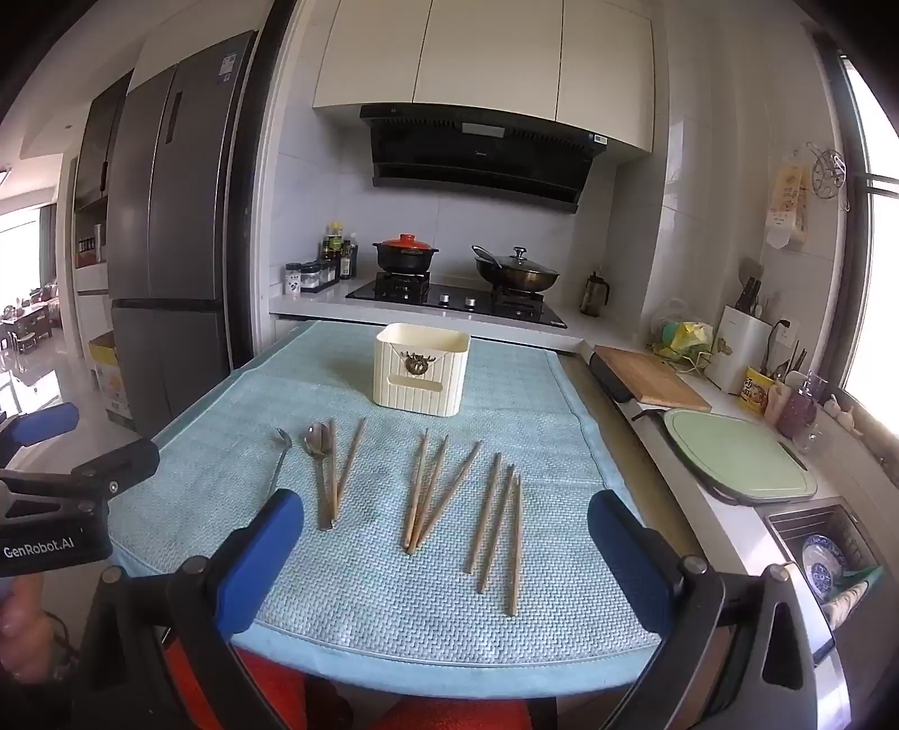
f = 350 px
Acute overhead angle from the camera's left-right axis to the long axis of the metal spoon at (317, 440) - 75°
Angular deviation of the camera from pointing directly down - 68°
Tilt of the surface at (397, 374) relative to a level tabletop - 88°
